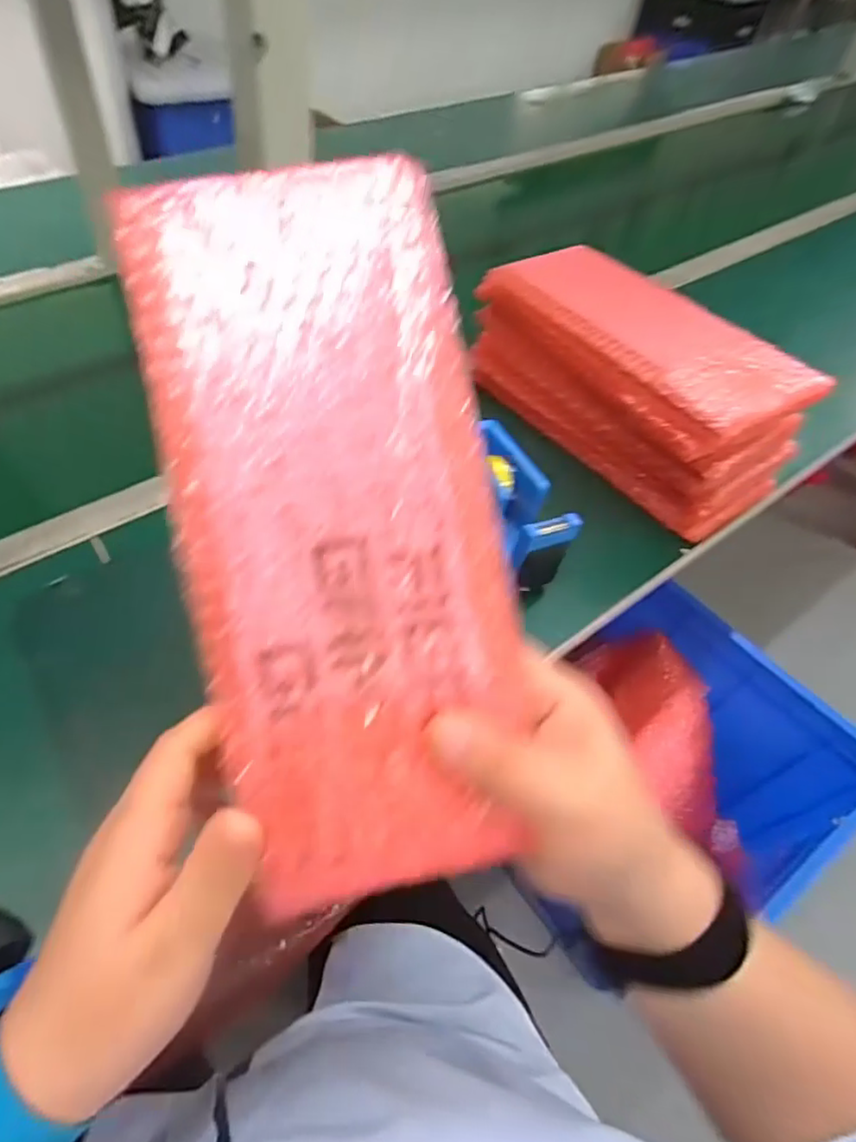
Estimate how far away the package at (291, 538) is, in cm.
23.3
